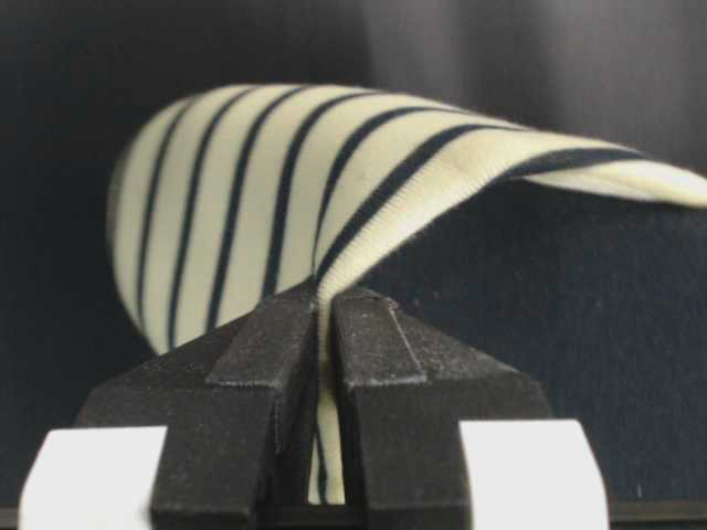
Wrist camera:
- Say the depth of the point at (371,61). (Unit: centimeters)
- around 26.6 centimeters
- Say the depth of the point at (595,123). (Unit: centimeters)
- around 26.4 centimeters
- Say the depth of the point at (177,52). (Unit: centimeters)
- around 27.2 centimeters
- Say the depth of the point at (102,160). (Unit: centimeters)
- around 27.8 centimeters
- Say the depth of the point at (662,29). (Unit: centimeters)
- around 25.9 centimeters
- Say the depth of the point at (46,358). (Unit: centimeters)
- around 28.6 centimeters
